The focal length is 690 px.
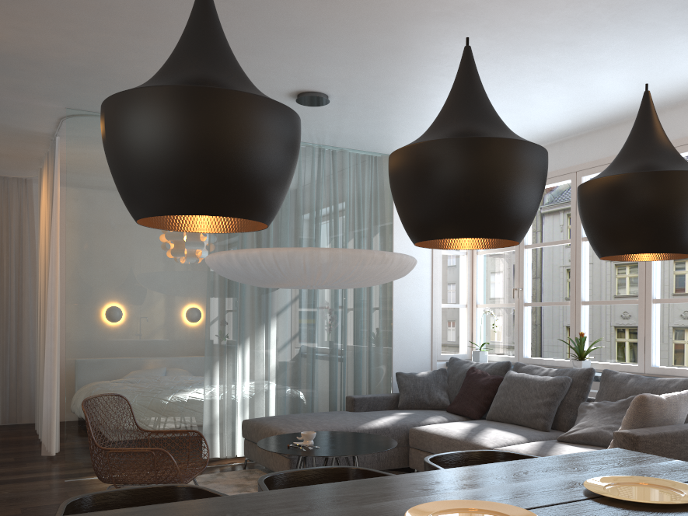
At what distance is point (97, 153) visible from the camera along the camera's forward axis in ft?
17.6

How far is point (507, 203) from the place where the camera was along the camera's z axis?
1.65m

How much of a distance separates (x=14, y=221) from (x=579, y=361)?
242 inches

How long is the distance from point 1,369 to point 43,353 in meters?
1.50

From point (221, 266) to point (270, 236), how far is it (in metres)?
1.53

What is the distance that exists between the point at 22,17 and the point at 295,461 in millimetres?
3125

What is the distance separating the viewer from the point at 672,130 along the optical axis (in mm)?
5030

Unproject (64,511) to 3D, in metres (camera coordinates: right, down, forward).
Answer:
(-0.79, 0.71, 1.90)

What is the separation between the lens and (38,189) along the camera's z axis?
294 inches

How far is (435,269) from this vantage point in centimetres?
675

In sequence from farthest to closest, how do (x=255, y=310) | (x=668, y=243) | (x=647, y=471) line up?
(x=255, y=310)
(x=647, y=471)
(x=668, y=243)

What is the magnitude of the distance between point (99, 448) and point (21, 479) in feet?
5.10

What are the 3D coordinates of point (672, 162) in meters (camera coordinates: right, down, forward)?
(0.95, -0.27, 2.01)

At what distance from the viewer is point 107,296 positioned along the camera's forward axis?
531cm

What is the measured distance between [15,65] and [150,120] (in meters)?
3.70

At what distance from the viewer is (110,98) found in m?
1.36

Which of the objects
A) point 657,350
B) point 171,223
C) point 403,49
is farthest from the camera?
point 657,350

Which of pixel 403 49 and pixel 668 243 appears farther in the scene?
pixel 403 49

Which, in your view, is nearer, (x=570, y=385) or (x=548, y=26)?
(x=548, y=26)

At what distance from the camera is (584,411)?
4.47m

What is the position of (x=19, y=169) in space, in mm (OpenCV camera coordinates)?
(-3416, -918, 7462)

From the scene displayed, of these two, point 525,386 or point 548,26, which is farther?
point 525,386

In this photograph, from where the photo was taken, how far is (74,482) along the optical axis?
198 inches
